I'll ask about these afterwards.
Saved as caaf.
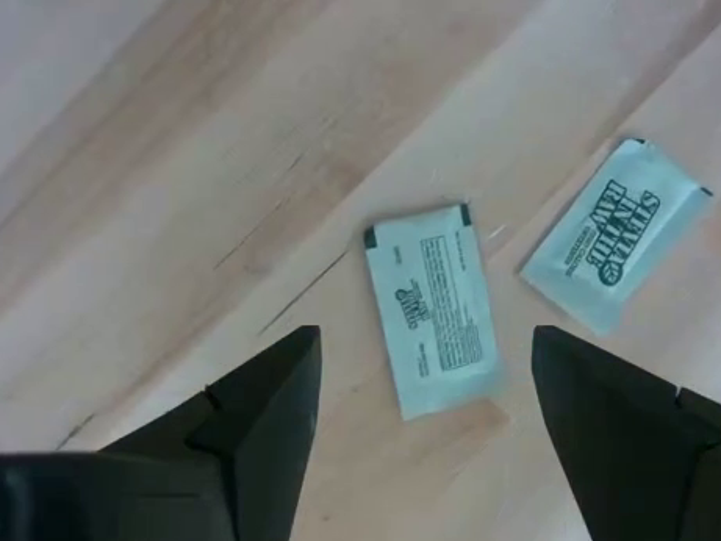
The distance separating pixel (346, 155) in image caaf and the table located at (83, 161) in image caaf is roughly 7.6 cm.
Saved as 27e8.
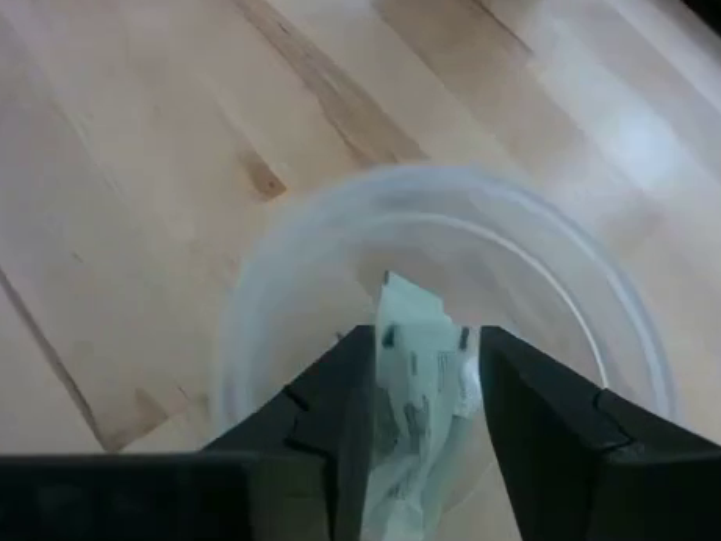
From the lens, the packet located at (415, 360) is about 11.9 cm away.
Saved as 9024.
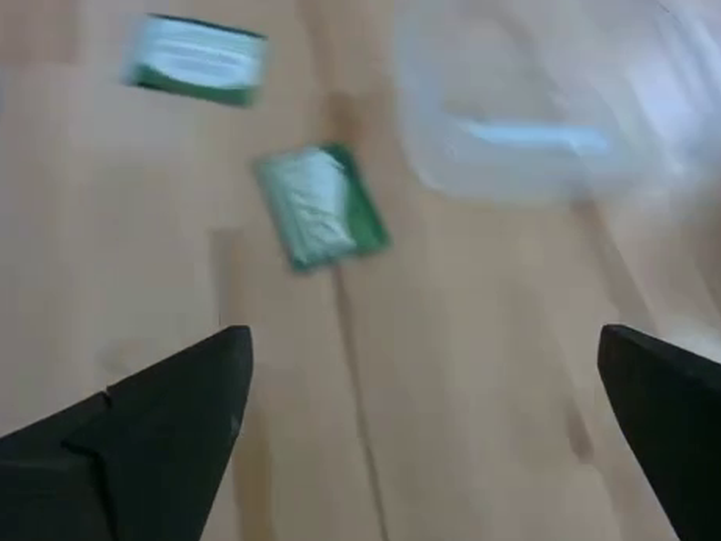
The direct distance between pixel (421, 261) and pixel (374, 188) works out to 3.8 cm.
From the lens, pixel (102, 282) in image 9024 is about 18.2 cm away.
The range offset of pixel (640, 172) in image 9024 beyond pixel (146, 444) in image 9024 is 18.1 cm.
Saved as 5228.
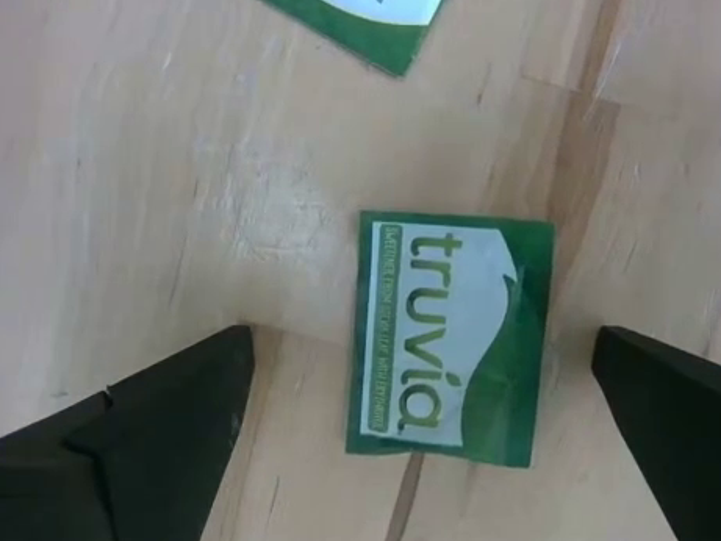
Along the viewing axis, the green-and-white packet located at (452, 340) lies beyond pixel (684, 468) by 2.7 cm.
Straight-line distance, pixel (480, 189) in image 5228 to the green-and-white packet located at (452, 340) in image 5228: 3.2 cm.
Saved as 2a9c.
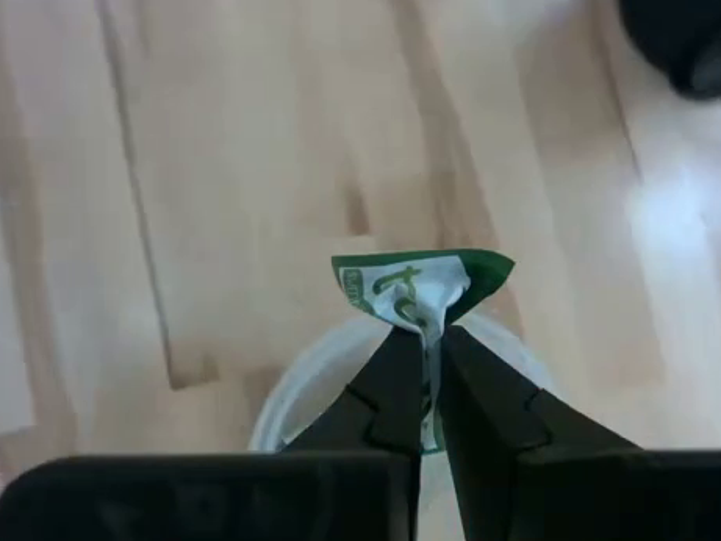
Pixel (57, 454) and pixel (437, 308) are 15.2 cm apart.
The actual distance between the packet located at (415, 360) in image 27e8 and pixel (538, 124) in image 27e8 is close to 14.7 cm.
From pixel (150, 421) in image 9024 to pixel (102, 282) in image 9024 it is 13.0 cm.
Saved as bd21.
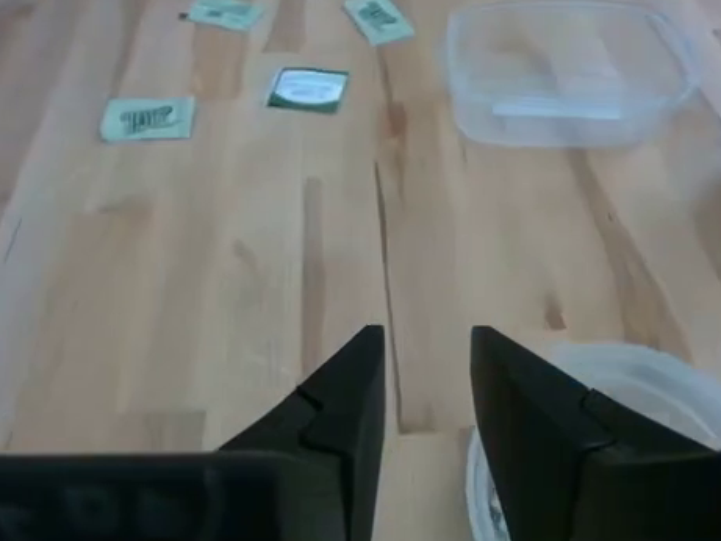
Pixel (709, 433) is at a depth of 21.4 cm.
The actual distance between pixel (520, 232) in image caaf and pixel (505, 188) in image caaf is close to 1.5 cm.
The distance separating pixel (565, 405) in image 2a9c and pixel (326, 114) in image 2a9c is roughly 17.4 cm.
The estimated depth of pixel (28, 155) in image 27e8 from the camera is 16.8 cm.
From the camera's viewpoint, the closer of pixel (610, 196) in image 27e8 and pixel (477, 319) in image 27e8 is pixel (477, 319) in image 27e8.
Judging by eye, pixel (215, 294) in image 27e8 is 16.1 cm from the camera.
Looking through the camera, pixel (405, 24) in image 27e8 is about 22.9 cm away.
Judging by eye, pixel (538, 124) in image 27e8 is 22.0 cm from the camera.
